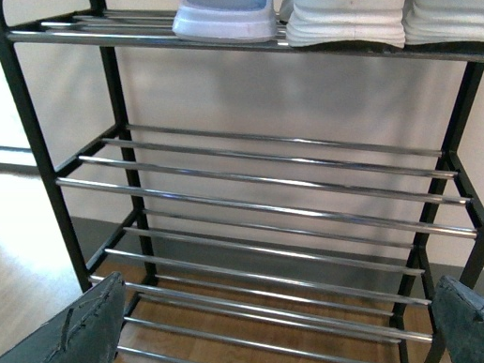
* **the pale slipper horizontal side vs hand:** left
* **the pale slipper forward offset from the jaw tips along the tool axis:** 285mm
